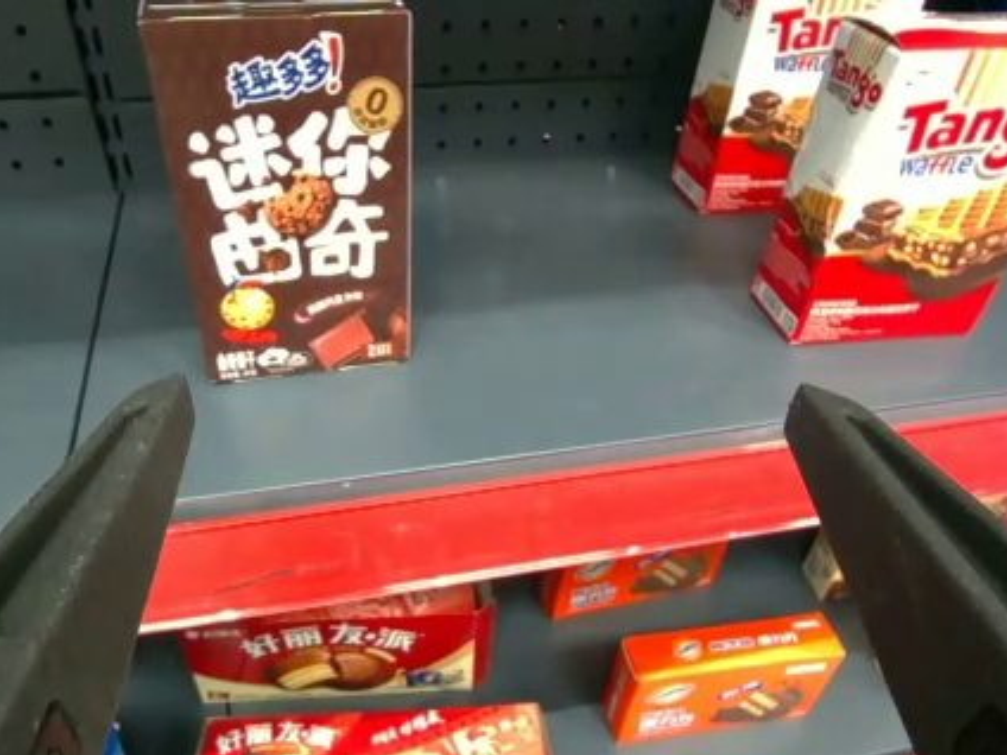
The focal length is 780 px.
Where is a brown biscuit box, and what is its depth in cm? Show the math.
Pixel: (279, 179)
Edge pixels: (174, 191), (409, 191)
Span in pixels = 409 - 174 = 235 px
Real span ≈ 7.8 cm
Depth = focal length · real span / span in pixels = 780 · 7.8 / 235 = 25.9 cm
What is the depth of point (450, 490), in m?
0.253
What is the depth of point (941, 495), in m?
0.095
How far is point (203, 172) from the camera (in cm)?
25.3
